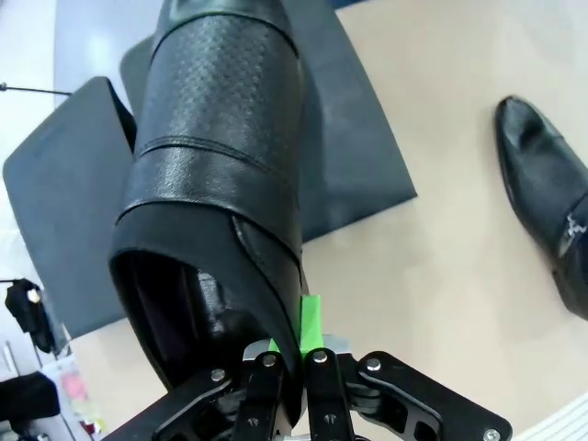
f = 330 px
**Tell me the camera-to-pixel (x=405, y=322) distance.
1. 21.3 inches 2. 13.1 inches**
2

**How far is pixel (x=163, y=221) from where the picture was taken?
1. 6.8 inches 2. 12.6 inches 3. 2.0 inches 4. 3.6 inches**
4

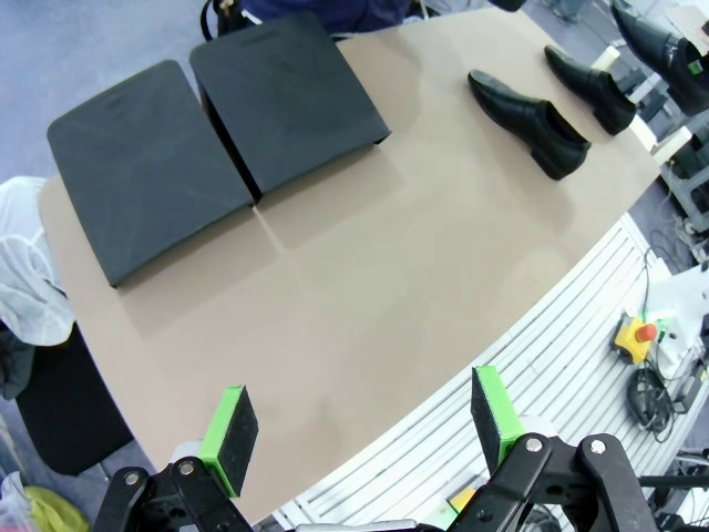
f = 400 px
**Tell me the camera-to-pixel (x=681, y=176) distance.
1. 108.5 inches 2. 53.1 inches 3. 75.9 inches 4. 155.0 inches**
3

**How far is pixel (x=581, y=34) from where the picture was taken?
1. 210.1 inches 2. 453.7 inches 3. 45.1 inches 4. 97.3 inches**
4

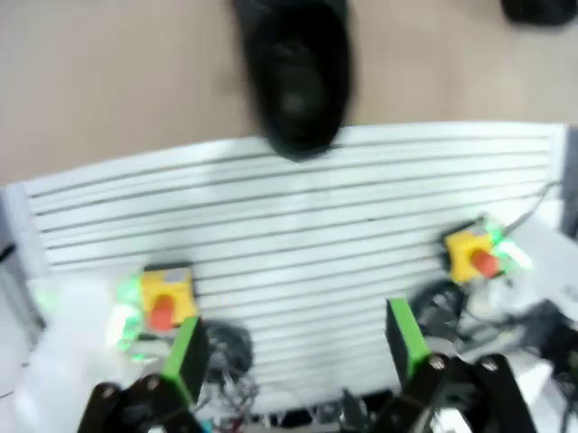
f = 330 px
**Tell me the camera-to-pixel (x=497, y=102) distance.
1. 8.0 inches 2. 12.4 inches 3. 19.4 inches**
2

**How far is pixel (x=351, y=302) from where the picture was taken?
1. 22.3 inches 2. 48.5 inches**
1

